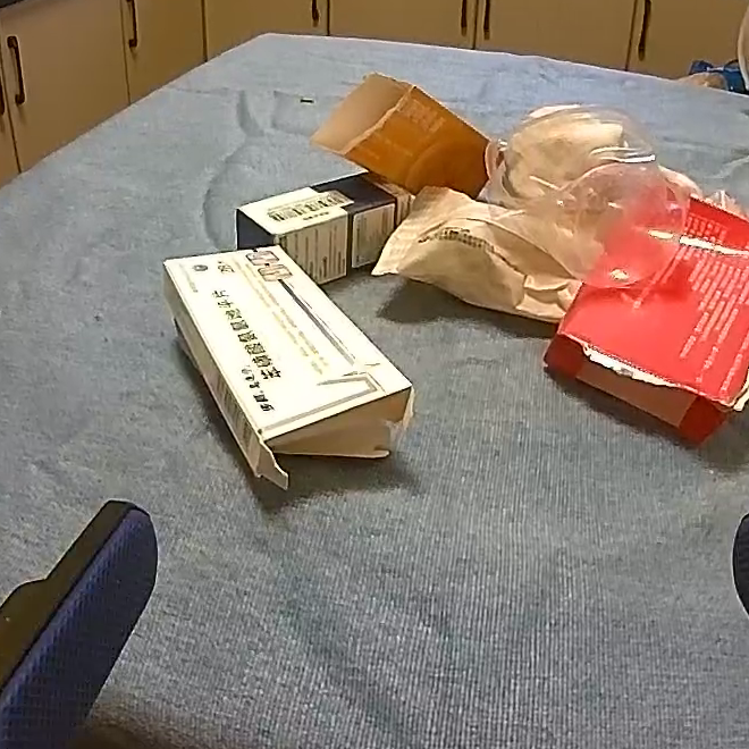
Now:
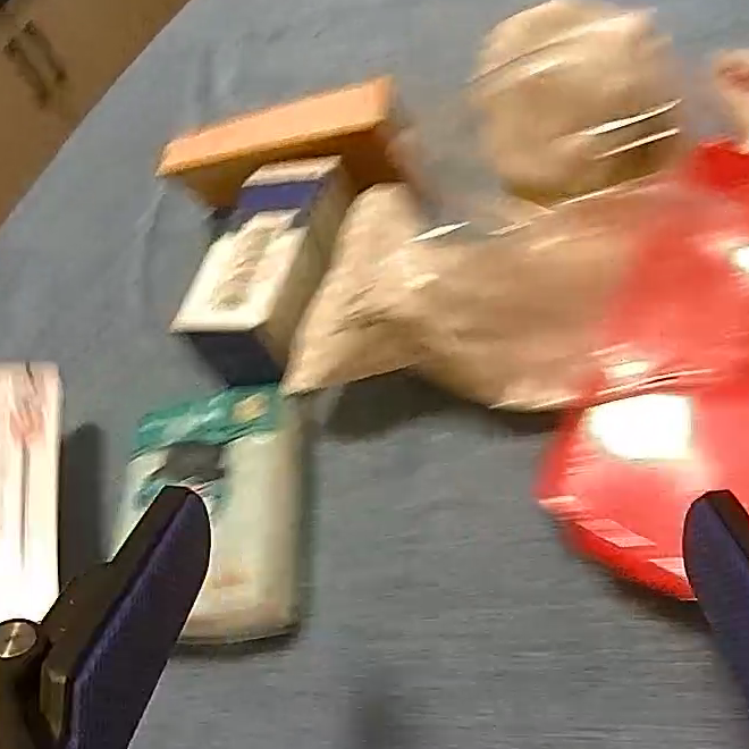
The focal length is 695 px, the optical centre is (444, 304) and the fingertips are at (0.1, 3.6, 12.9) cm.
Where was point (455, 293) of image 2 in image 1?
[504, 233]
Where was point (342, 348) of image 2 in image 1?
[423, 251]
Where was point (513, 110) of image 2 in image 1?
[538, 157]
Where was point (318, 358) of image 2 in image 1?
[406, 253]
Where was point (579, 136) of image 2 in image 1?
[584, 175]
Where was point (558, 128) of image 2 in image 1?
[568, 172]
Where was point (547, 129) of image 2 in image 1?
[560, 171]
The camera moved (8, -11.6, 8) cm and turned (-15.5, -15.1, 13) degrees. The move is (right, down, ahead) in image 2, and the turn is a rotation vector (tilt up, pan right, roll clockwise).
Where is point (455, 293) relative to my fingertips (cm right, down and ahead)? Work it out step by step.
In image 1: (504, 233)
Lens distortion: small
Without the rotation = (504, 233) rotated by (15.5, 15.1, -13) degrees = (665, -14)
Disparity in y = -14 - 293 = -307 px
Pixels from centre = -14 - 304 = -318 px
Depth = (focal length * move down - pixels from centre * move ahead) / disparity = (695 * (-11.6) - (-318) * 8) / (-307) = (-8062 - (-2544)) / (-307) = -5518 / (-307) = 18.0 cm
Right of the camera = (x - centre x) * depth / focal length = (455 - 444) * 18.0 / 695 = 0.3 cm
Down from the camera = (y - centre y) * depth / focal length = (293 - 304) * 18.0 / 695 = -0.3 cm
From the fingertips = (right, down, depth) - fingertips = (0.3, -0.3, 18.0) - (0.1, 3.6, 12.9) = (0.2, -3.9, 5.1) cm
Between the fingers? no
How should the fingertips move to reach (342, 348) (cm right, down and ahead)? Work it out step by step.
In image 1: (423, 251)
Lens distortion: small
Without the rotation = (423, 251) rotated by (15.5, 15.1, -13) degrees = (578, 34)
Disparity in y = 34 - 348 = -314 px
Pixels from centre = 34 - 304 = -270 px
Depth = (focal length * move down - pixels from centre * move ahead) / disparity = (695 * (-11.6) - (-270) * 8) / (-314) = (-8062 - (-2160)) / (-314) = -5902 / (-314) = 18.8 cm
Right of the camera = (x - centre x) * depth / focal length = (342 - 444) * 18.8 / 695 = -2.8 cm
Down from the camera = (y - centre y) * depth / focal length = (348 - 304) * 18.8 / 695 = 1.2 cm
From the fingertips = (right, down, depth) - fingertips = (-2.8, 1.2, 18.8) - (0.1, 3.6, 12.9) = (-2.9, -2.4, 5.9) cm
Between the fingers? no
